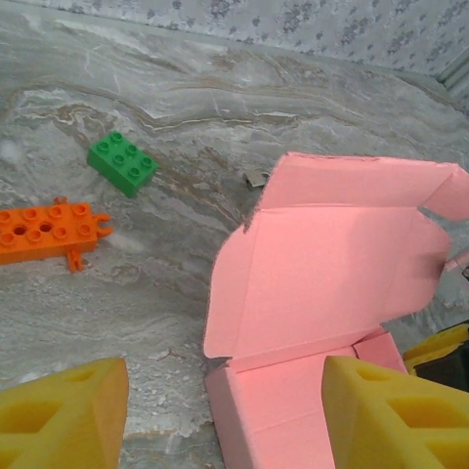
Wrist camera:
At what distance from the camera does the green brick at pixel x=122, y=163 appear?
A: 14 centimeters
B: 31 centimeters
B: 31 centimeters
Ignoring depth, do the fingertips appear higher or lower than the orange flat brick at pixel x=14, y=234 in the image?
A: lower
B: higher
A: lower
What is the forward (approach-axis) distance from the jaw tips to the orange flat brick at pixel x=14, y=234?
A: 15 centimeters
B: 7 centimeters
A: 15 centimeters
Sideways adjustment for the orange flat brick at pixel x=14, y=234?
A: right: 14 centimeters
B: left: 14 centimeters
B: left: 14 centimeters
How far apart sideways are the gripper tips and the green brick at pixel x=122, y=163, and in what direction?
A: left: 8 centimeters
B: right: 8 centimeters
A: left: 8 centimeters
